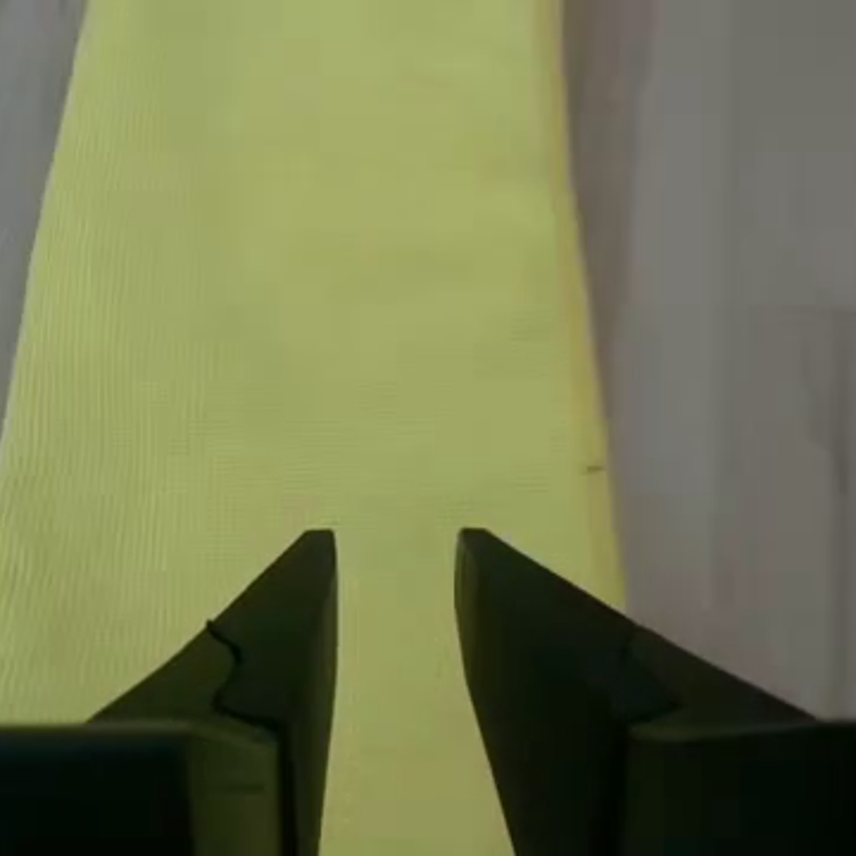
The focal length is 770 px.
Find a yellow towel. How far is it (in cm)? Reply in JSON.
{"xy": [303, 364], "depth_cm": 19.8}
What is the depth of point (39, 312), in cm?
21.8
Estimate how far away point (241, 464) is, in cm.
19.1
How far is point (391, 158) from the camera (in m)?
0.215
